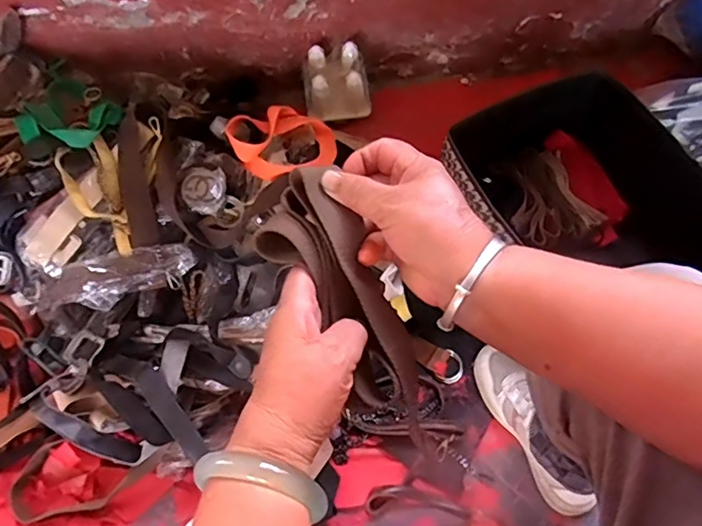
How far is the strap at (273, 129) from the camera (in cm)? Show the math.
Opposite edges: (226, 137), (335, 137)
True span ≈ 16.8 cm
Span in the image = 335 − 226 = 109 px
Focal length ≈ 540 px
Depth = focal length × true span / span in the image = 540 × 16.8 / 109 = 83.2 cm
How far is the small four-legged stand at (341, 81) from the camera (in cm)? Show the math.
Opposite edges: (348, 41), (347, 119)
True span ≈ 14.6 cm
Span in the image = √((348 − 347)² + (119 − 41)²) = 78 px
Depth = focal length × true span / span in the image = 540 × 14.6 / 78 = 101.1 cm
